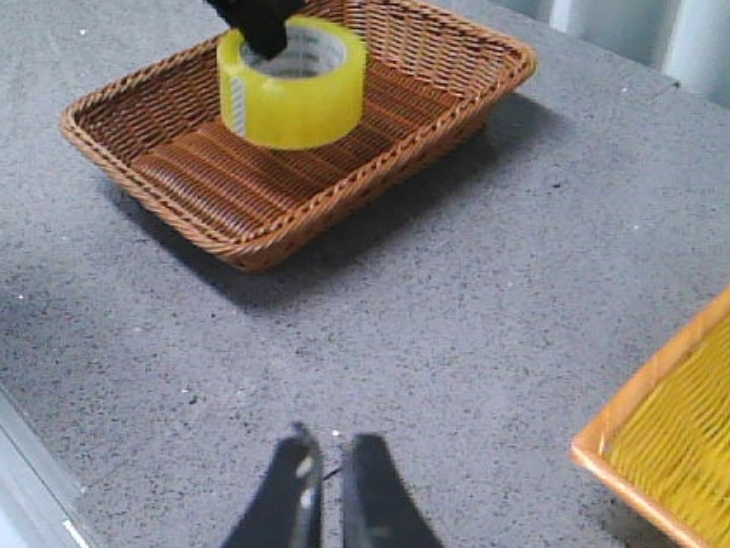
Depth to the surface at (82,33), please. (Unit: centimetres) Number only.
88.9
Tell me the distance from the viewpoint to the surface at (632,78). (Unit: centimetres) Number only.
80.5
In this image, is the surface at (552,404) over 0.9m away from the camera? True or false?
false
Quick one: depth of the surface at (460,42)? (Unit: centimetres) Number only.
74.6
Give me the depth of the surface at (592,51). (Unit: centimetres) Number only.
84.0
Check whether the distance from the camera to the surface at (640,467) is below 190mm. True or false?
false
